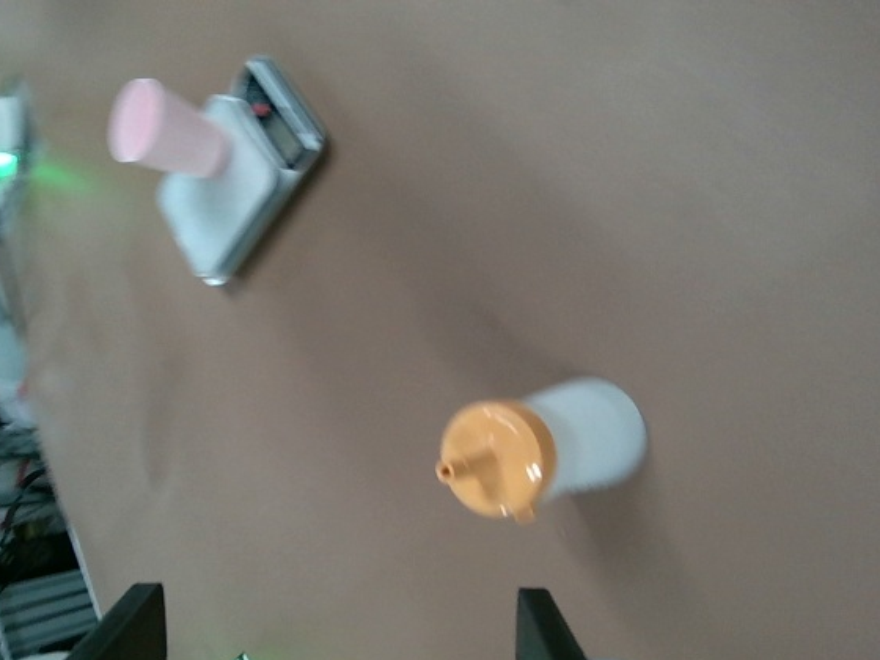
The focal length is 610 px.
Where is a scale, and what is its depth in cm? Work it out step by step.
Pixel: (219, 216)
Opposite edges: (179, 245), (294, 88)
Size in pixels = √((294 − 179)² + (245 − 88)²) = 195 px
Real size ≈ 20.3 cm
Depth = focal length × real size ÷ size in pixels = 610 × 20.3 ÷ 195 = 63.5 cm
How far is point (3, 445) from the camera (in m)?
1.568
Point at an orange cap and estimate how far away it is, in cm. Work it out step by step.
Pixel: (498, 448)
Opposite edges: (485, 514), (511, 401)
Size in pixels = √((511 − 485)² + (514 − 401)²) = 116 px
Real size ≈ 5.5 cm
Depth = focal length × real size ÷ size in pixels = 610 × 5.5 ÷ 116 = 28.9 cm
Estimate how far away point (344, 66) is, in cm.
56.0
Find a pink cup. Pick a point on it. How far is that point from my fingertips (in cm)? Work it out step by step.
Where the fingertips would meet: at (345, 601), depth ≈ 16.4 cm
Pink cup: at (159, 132), depth ≈ 53.8 cm
Ahead = object depth − fingertip depth = 53.8 − 16.4 = 37.4 cm
Right of the fingertips ≈ -19.1 cm
Down from the fingertips ≈ -28.0 cm
Total distance = √(ahead² + right² + down²) = √(37.4² + (-19.1)² + (-28.0)²) = 50.5 cm
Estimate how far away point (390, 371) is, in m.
0.523
